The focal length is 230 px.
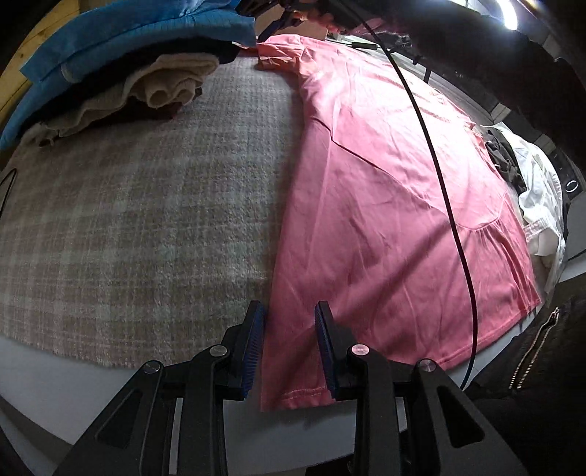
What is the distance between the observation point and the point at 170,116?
17.8 centimetres

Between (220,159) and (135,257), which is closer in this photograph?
(135,257)

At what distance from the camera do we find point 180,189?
15.2cm

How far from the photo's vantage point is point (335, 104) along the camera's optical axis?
229 mm

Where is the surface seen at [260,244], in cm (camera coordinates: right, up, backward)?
(-2.0, 0.3, -15.1)

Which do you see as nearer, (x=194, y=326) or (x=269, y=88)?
(x=194, y=326)

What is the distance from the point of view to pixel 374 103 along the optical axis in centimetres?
25.7

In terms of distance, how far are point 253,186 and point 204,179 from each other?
0.127ft

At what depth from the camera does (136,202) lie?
141 mm

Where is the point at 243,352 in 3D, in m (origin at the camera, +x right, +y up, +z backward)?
(-0.018, -0.040, -0.078)

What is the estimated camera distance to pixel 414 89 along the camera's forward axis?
344 mm

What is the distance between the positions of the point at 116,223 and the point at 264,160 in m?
0.129

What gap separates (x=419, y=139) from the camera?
0.250 metres

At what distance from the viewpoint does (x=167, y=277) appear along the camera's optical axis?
0.128 meters

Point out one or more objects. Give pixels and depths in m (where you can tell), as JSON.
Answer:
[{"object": "table", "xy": [73, 370]}, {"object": "pink shirt", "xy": [385, 190]}, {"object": "plaid blanket", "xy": [146, 204], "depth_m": 0.142}]

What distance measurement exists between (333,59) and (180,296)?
44.4 cm

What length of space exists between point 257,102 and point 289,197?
13.2cm

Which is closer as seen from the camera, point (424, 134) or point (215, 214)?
point (215, 214)
